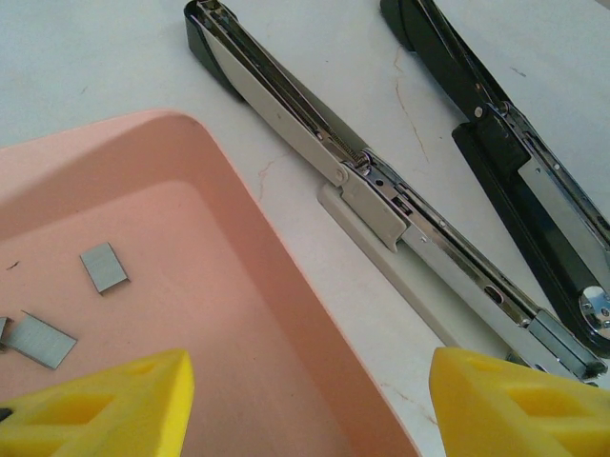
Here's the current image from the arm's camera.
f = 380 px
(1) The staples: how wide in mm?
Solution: 13 mm.
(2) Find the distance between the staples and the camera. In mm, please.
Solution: 157 mm.
